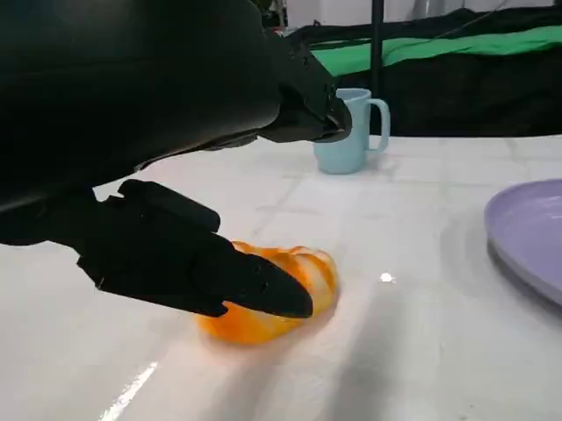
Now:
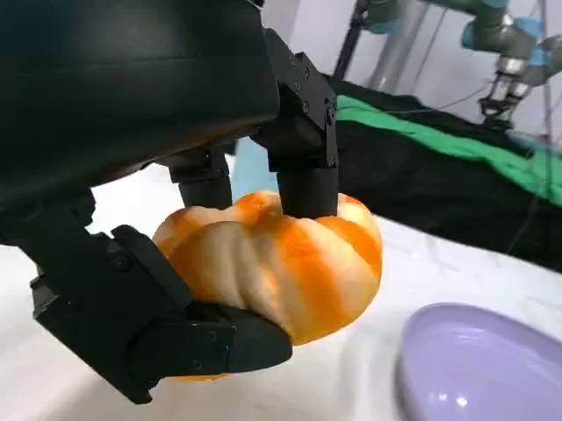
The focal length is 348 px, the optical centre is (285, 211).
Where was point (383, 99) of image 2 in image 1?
[432, 25]
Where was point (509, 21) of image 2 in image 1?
out of view
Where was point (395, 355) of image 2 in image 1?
[486, 233]
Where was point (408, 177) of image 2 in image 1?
[476, 92]
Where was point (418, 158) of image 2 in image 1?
[481, 70]
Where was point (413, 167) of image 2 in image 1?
[478, 81]
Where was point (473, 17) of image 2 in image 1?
out of view
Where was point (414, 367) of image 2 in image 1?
[502, 235]
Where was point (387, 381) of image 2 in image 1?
[481, 251]
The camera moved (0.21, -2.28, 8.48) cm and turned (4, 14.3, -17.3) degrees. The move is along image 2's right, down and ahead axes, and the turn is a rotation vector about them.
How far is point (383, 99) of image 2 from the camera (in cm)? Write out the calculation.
Match in image 1: (432, 25)
Lens distortion: small
With the camera's turn undone = (432, 25) rotated by (-4, -14.3, 17.3) degrees = (375, 102)
Disparity in x = 375 - 383 = -8 px, too small to triangulate
Depth ≈ 95.4 cm
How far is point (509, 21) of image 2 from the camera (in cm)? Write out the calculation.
Match in image 1: out of view, so can't triangulate
Depth ≈ 91.5 cm
